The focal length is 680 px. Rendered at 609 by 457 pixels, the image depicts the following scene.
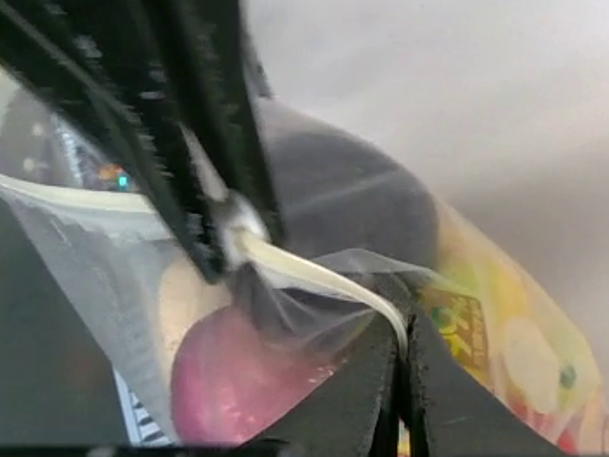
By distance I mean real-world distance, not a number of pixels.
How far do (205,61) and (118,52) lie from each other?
0.052 ft

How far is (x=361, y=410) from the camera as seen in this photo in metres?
0.095

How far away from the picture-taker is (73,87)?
0.152 meters

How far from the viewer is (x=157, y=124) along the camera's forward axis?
5.16 inches

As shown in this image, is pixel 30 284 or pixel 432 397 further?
pixel 30 284

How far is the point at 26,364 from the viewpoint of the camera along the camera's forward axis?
1.573 feet

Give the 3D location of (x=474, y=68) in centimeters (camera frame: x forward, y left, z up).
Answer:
(44.7, -11.3, 10.6)

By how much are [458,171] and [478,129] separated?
0.103 feet

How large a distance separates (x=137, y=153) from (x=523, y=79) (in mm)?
350

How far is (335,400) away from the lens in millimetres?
101

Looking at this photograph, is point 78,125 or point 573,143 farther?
point 573,143

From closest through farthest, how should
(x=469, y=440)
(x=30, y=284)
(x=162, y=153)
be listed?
(x=469, y=440) < (x=162, y=153) < (x=30, y=284)

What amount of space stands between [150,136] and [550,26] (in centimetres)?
38.0

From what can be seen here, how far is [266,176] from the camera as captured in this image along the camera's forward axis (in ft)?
0.481

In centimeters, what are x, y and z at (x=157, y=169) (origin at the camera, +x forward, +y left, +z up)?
(13.7, 2.8, 1.1)

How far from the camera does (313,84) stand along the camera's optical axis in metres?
0.485

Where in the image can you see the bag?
[491, 334]

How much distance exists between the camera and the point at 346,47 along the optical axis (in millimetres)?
487
